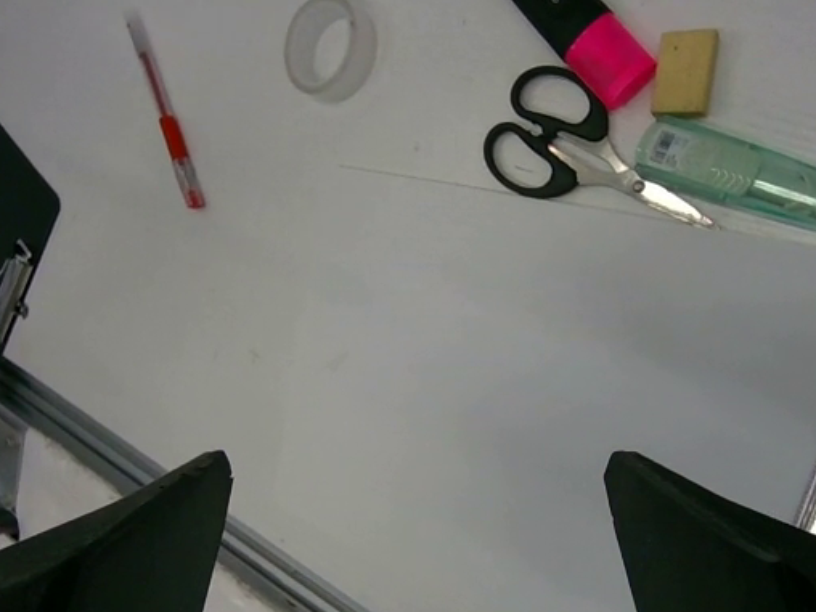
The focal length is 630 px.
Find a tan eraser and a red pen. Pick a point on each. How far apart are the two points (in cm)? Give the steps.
Tan eraser: pixel (685, 76), depth ≈ 25.9 cm
Red pen: pixel (171, 129), depth ≈ 41.5 cm
Offset across the image ≈ 27.8 cm
Depth offset = 41.5 - 25.9 = 15.6 cm
Distance = √(offset across the image² + depth offset²) = √(27.8² + 15.6²) = 31.9 cm
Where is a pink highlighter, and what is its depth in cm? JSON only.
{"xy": [574, 21], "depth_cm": 27.4}
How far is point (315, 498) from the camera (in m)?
0.397
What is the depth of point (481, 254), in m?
0.323
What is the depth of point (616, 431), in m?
0.300
